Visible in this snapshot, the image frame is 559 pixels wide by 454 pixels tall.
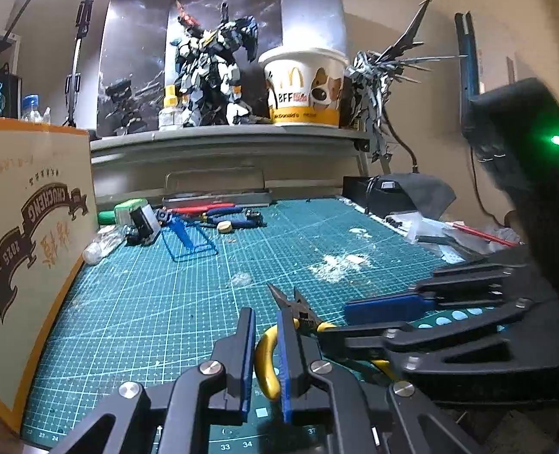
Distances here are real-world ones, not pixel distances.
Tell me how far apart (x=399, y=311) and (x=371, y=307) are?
0.058 feet

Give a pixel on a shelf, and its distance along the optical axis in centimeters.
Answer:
[225,137], 46.9 centimeters

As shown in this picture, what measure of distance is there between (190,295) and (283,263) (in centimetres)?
9.6

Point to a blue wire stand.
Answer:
[187,236]

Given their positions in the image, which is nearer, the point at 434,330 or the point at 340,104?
the point at 434,330

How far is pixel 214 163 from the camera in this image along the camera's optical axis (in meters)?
0.544

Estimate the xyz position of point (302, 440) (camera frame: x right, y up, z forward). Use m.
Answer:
(0.012, -0.093, 0.089)

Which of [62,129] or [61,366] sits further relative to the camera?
[62,129]

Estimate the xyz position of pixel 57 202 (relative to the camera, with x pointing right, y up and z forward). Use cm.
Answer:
(-20.8, 2.9, 18.5)

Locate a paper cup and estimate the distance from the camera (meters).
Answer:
(303, 86), 0.413 meters

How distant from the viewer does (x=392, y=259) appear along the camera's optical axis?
26.7 centimetres

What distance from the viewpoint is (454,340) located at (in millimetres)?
76

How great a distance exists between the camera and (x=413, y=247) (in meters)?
0.300

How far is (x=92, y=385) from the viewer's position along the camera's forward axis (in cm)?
10.1

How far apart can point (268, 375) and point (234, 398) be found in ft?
0.101

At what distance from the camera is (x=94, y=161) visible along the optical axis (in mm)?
470

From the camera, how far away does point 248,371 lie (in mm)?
75

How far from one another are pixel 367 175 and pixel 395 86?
0.317 meters

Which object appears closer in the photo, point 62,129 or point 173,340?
point 173,340

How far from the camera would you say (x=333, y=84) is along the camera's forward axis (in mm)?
423
